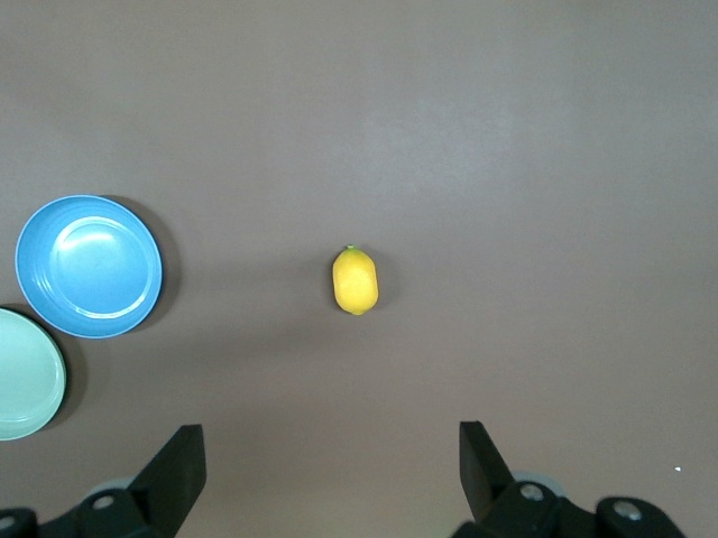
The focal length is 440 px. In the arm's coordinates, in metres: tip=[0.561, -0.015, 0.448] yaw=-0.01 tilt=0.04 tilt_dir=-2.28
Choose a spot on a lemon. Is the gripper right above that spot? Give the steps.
Lemon: pixel (352, 271)
Spot straight below the gripper: (357, 274)
Gap right in the image ≈ -0.006 m
Gap up in the image ≈ 0.003 m
Image right, in the arm's axes = (cos(yaw), sin(yaw)) = (cos(-0.01), sin(-0.01)) = (1.000, -0.010)
Image up, in the arm's axes = (-sin(yaw), cos(yaw)) = (0.010, 1.000)
Move = gap right × image right + gap up × image up = -0.006 × (1.000, -0.010) + 0.003 × (0.010, 1.000) = (-0.006, 0.003) m
Target = tip + move = (0.561, -0.015) + (-0.006, 0.003) = (0.555, -0.012) m
Distance to move = √((-0.006)² + 0.003²) = 0.007 m
Lined up (within 0.02 m)? 0.007 < 0.02, so yes
